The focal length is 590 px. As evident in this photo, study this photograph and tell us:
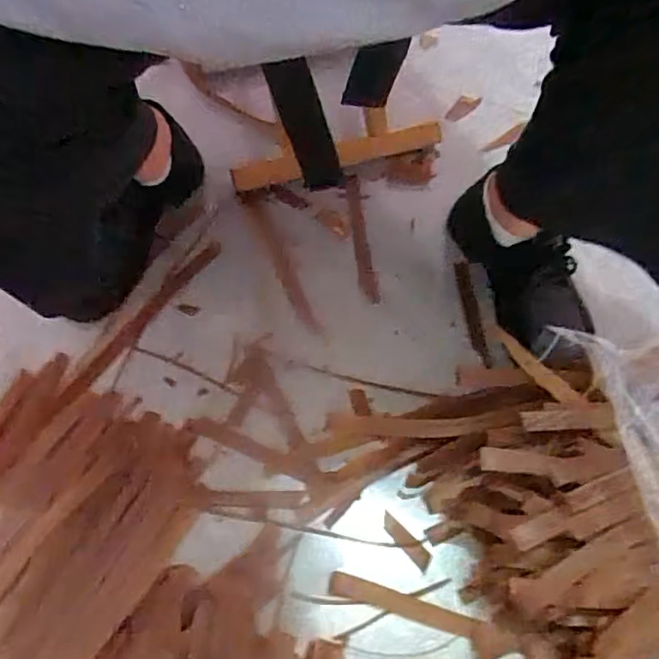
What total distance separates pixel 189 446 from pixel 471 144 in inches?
20.37

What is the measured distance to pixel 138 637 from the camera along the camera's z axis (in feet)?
1.560

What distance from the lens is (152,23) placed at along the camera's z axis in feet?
0.824

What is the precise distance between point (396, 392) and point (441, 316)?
4.27 inches

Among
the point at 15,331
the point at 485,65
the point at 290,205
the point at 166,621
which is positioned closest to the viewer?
the point at 166,621

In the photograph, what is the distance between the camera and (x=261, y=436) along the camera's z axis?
583 millimetres

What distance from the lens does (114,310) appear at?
0.636m

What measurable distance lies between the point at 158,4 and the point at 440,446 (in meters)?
0.435

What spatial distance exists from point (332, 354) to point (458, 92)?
0.431 metres

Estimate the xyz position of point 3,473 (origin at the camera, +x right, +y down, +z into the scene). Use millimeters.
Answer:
(-305, 135, 550)

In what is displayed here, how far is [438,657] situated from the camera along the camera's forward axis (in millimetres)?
496

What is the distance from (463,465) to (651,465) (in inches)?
6.52

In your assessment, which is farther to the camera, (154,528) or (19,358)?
(19,358)

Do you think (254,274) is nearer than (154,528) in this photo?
No

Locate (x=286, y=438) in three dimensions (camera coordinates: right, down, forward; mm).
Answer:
(-43, 108, 583)

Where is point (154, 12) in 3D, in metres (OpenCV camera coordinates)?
(-0.073, -0.132, 0.245)

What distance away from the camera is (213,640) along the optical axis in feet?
1.590

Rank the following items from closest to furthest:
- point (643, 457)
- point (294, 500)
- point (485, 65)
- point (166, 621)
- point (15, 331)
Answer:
point (643, 457) → point (166, 621) → point (294, 500) → point (15, 331) → point (485, 65)

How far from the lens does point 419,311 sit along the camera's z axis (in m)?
0.655

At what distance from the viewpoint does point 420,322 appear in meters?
0.646

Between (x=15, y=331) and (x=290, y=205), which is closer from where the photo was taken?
(x=15, y=331)

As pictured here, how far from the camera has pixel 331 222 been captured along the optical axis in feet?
2.288

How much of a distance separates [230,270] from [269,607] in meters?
0.349
